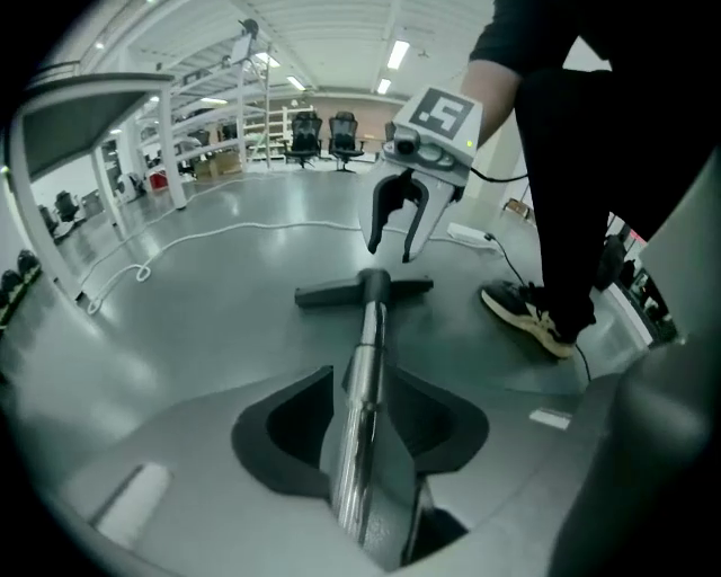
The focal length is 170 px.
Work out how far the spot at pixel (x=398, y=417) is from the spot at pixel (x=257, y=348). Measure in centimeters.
About 25.5 cm
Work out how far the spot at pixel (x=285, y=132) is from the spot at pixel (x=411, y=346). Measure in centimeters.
About 588.0 cm
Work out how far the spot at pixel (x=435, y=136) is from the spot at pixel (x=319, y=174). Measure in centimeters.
About 145.4 cm
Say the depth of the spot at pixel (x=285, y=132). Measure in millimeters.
About 3588 mm
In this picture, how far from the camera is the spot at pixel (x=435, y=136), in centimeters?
About 14.8 cm
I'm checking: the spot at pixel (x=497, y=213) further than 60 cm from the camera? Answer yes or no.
Yes
